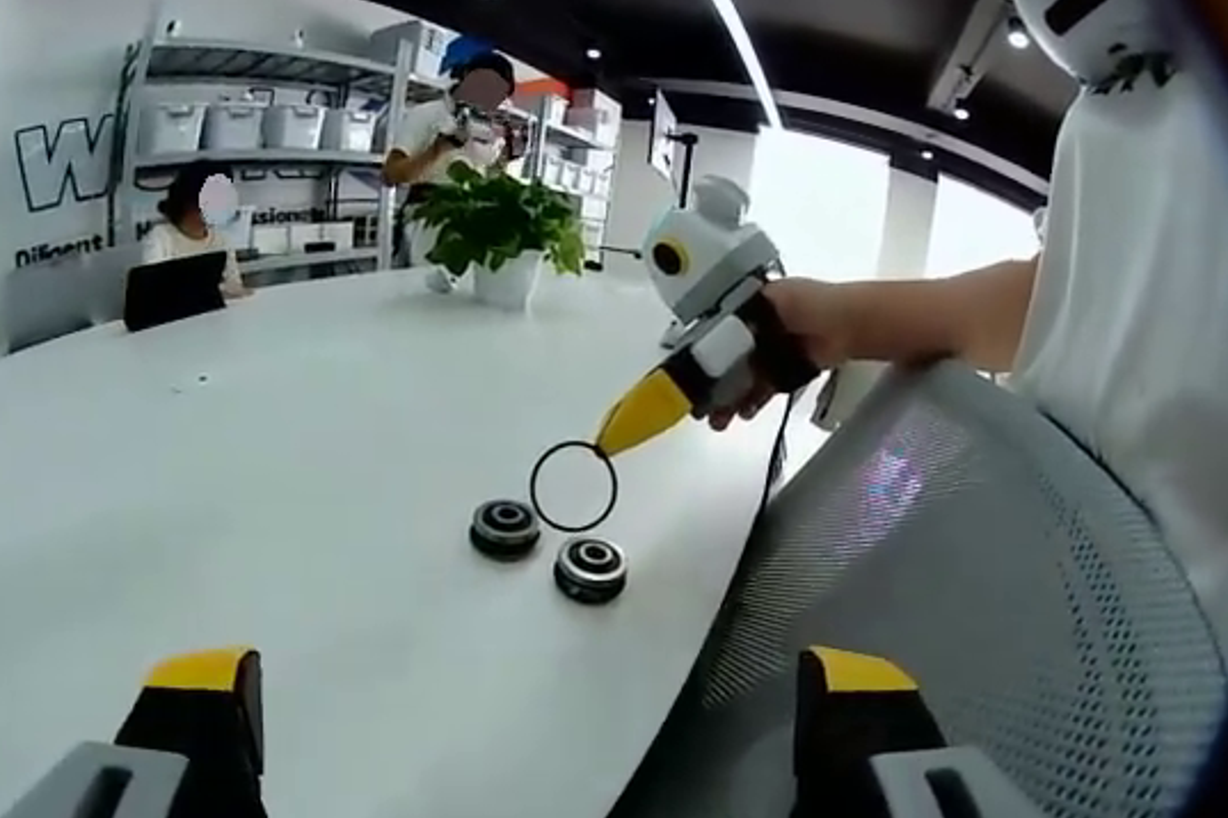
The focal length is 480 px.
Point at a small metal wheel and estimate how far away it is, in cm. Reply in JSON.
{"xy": [501, 531], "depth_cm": 28.9}
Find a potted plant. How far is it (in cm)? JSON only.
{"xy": [497, 222], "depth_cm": 88.0}
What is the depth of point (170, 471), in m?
0.308
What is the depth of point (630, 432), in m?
0.232
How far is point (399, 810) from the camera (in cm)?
14.1
